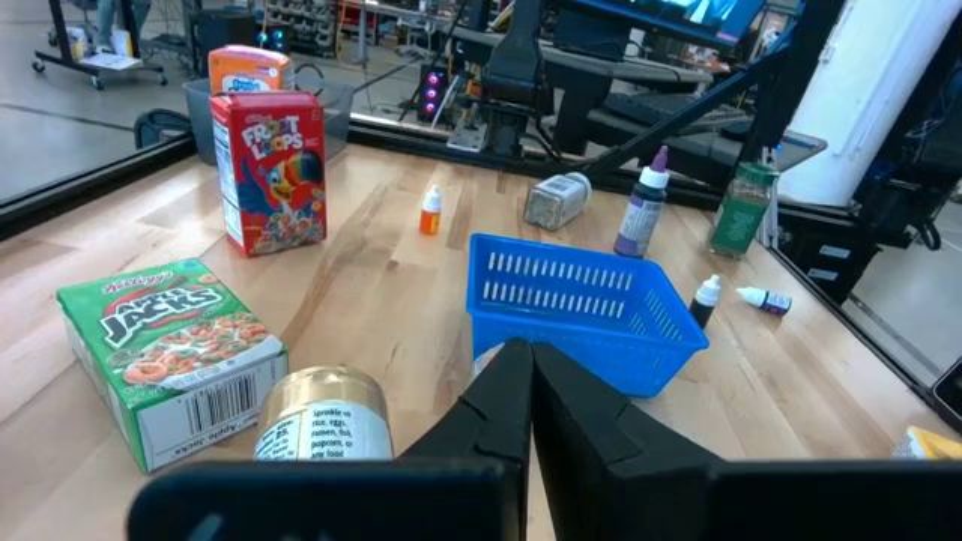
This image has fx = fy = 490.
### The green cereal carton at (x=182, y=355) — depth?
a: 902 millimeters
b: 481 millimeters
c: 256 millimeters
c

### The green cereal carton, left of the hand or right of it?
a: right
b: left
b

